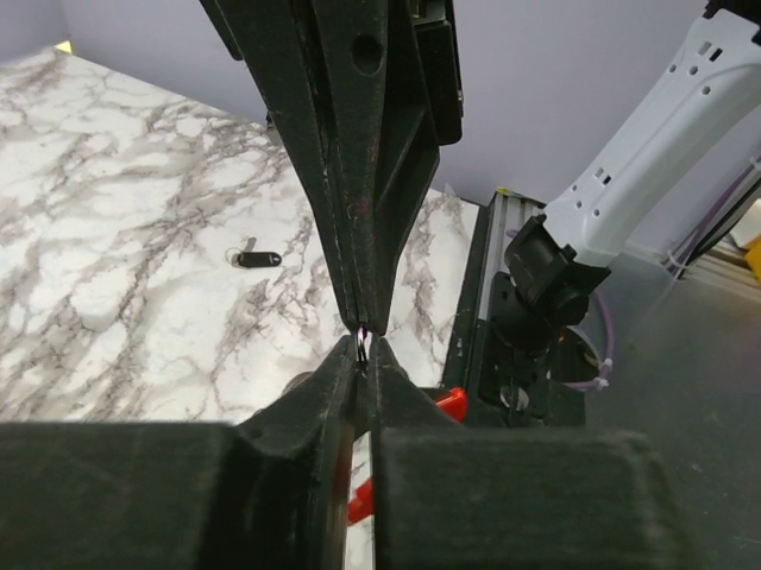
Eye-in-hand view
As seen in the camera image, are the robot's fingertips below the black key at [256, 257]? Yes.
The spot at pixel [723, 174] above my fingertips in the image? Yes.
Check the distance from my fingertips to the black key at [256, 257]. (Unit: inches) 15.5 inches.
